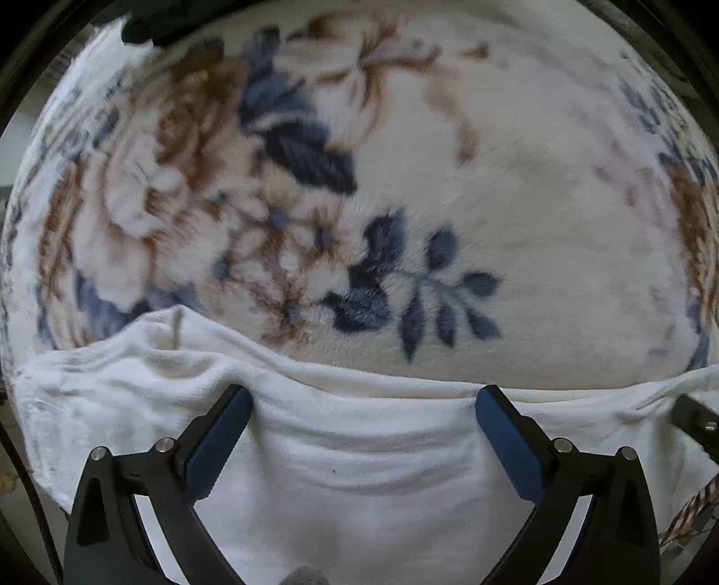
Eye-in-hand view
Operator: Locate the floral fleece blanket with one point.
Robot: <494, 179>
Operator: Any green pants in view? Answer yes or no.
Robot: No.
